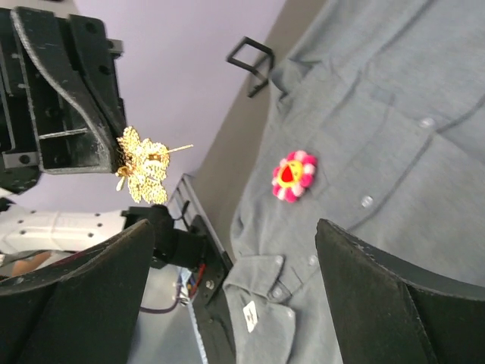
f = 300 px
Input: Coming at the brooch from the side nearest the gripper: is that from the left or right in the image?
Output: right
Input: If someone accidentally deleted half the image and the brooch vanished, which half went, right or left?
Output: left
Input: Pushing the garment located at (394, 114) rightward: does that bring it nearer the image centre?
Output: no
